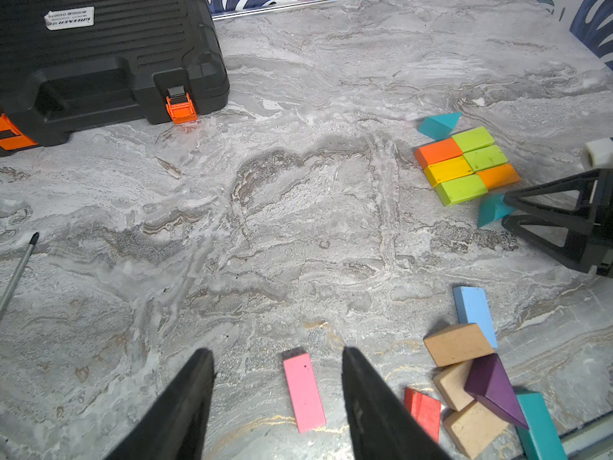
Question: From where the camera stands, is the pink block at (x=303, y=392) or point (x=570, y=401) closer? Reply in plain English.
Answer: The closer one is the pink block at (x=303, y=392).

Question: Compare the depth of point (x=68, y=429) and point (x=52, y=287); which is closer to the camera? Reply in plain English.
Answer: Point (x=68, y=429).

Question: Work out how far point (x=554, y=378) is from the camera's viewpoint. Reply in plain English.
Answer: Roughly 32.3 cm.

